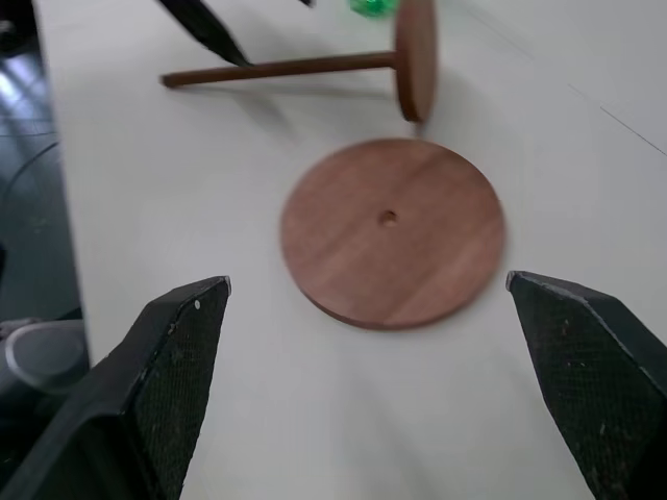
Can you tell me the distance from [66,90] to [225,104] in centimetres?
18.6

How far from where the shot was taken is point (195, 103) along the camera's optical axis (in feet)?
1.195

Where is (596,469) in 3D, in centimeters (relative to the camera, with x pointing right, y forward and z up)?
(4.5, 6.8, -3.6)

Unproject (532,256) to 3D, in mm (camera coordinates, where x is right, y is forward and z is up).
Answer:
(122, 247, -3)

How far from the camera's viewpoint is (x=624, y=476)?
62mm

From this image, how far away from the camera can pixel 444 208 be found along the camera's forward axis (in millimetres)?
258

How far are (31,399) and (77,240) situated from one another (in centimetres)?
16.3

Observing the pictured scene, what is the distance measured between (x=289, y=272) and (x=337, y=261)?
34mm

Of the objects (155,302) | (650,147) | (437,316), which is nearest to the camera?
(155,302)

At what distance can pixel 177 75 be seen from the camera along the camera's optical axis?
0.361m

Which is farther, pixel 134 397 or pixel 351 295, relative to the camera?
pixel 351 295

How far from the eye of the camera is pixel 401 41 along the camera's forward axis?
0.814 ft

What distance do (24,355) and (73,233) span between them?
140 millimetres

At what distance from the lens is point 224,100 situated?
36.0 centimetres

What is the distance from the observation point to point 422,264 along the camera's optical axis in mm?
242

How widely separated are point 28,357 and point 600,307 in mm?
444

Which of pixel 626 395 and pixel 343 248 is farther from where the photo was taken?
pixel 343 248

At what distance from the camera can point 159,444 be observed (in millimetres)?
62

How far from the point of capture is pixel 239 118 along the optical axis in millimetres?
346

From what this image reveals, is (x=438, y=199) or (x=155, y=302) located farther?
(x=438, y=199)

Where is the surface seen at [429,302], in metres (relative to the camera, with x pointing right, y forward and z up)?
(0.056, 0.230, -0.029)

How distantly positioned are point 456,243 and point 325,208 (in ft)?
0.283

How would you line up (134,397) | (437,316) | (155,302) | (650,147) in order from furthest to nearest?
(650,147) > (437,316) > (155,302) > (134,397)
